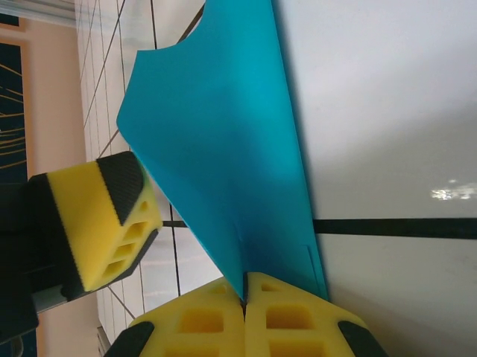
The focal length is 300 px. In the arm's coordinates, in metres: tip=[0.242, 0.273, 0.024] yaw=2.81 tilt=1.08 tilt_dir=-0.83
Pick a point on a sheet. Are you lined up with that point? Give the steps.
Sheet: at (223, 149)
Where the gripper would land if it went straight down: (280, 280)
Offset right in the picture ≈ -0.008 m
Offset up in the picture ≈ 0.046 m
Picture right, in the arm's axes = (cos(yaw), sin(yaw)) = (cos(2.81), sin(2.81)) = (-0.946, 0.326)
Picture up, in the arm's axes = (-sin(yaw), cos(yaw)) = (-0.326, -0.946)
Move = offset right × picture right + offset up × picture up = -0.008 × (-0.946, 0.326) + 0.046 × (-0.326, -0.946) = (-0.007, -0.046) m
Target = tip + move = (0.242, 0.273) + (-0.007, -0.046) = (0.235, 0.227) m
Length of the move = √((-0.007)² + (-0.046)²) = 0.047 m
Lined up (within 0.02 m)? 0.047 ≥ 0.02, so no
